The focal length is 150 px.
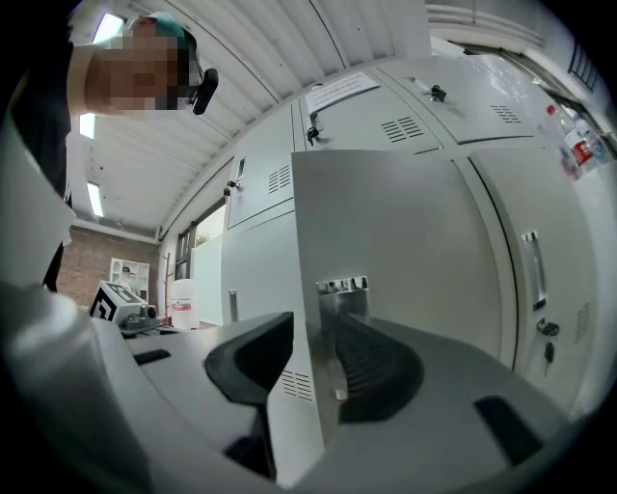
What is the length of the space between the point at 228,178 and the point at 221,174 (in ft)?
0.385

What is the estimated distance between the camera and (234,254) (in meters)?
0.364

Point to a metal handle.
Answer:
[342, 287]

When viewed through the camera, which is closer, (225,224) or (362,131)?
(362,131)

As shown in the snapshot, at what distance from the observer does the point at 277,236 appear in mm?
299

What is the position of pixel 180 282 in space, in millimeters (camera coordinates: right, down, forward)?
(-1159, 343, 1019)

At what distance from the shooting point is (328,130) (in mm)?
294

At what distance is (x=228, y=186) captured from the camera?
41.7cm

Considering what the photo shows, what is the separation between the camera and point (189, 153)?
4.580 feet

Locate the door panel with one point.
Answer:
(395,233)

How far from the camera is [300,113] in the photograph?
1.198ft

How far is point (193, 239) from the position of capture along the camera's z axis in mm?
2475

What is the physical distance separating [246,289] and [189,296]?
1.200 metres

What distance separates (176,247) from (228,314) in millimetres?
3987

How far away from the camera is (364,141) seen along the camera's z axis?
9.58 inches

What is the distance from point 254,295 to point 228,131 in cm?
195.2

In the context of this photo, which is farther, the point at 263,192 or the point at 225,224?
the point at 225,224

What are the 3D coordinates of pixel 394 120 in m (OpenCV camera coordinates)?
(0.170, -0.252, 0.219)

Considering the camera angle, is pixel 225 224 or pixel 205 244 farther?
pixel 205 244
